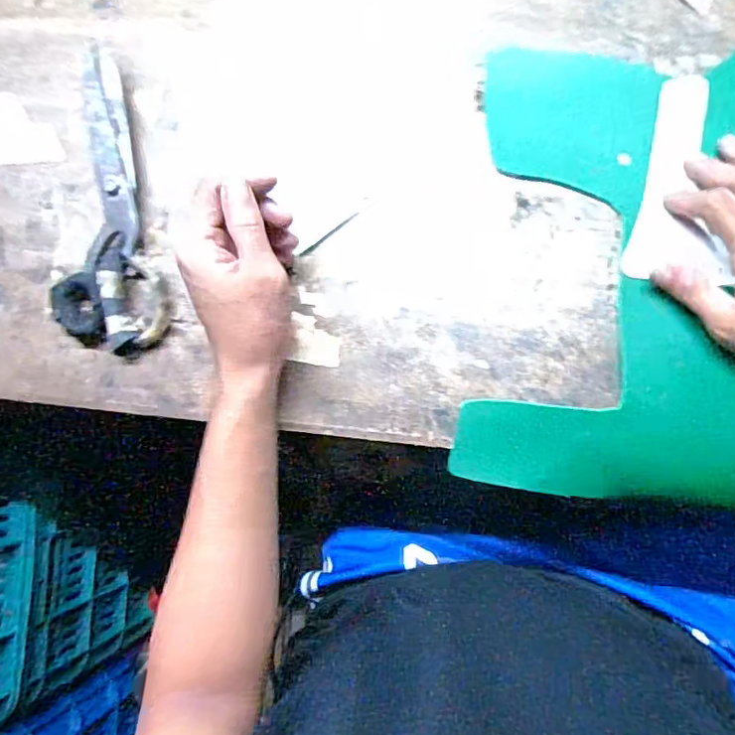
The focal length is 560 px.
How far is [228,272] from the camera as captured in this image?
36.6 centimetres

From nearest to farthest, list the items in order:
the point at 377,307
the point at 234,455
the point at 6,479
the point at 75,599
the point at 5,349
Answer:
1. the point at 234,455
2. the point at 377,307
3. the point at 5,349
4. the point at 6,479
5. the point at 75,599

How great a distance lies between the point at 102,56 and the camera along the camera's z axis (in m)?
0.46

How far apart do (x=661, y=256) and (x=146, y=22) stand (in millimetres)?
426

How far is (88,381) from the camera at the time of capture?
45.8 cm

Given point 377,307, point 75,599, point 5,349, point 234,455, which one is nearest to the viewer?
point 234,455

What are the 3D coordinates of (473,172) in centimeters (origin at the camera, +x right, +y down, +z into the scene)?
(7.8, -13.9, 42.2)

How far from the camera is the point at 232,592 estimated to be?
379 mm

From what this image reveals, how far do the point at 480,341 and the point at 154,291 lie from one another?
0.26m

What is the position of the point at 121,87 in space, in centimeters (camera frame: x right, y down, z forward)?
(-18.8, -21.1, 46.4)

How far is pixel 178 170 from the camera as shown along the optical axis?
465 millimetres

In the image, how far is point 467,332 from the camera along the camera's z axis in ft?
1.33

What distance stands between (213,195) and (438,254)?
0.525 ft

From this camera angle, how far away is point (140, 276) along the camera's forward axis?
1.485 feet

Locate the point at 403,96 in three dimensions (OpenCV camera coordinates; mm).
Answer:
(28, -200, 443)

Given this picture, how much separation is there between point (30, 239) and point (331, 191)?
0.25 metres

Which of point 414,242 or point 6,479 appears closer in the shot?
point 414,242

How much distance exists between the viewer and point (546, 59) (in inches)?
16.48

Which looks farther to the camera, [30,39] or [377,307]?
[30,39]

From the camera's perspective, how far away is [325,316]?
1.406 feet

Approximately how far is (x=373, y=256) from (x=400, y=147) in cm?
8.4

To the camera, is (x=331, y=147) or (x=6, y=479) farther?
(x=6, y=479)

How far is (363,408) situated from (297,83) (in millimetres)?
258
